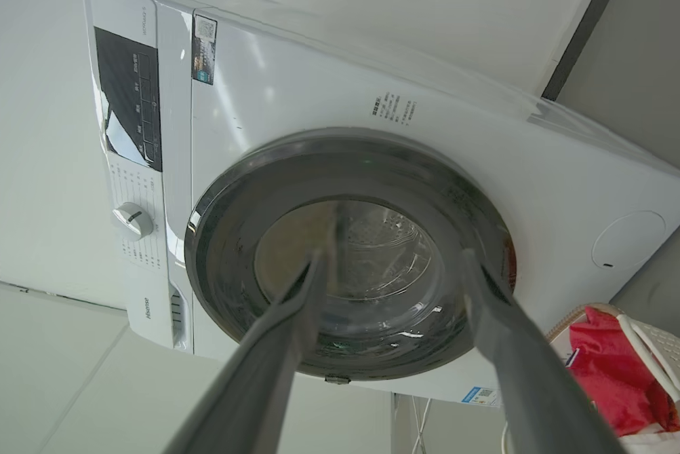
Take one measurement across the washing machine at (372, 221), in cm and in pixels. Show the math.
Physical size: about 81.2 cm
Opposite edges: (105, 158), (626, 281)
Size in pixels = sqrt((626 - 105)^2 + (281 - 158)^2) = 535 px
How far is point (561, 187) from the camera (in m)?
0.452
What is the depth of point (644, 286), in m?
0.559
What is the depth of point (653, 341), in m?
0.390
